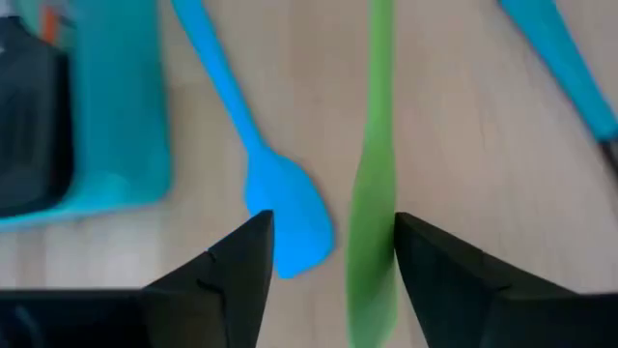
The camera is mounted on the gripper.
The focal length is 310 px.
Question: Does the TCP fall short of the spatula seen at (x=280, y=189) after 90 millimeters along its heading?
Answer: no

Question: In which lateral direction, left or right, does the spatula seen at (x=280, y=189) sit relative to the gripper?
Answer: left

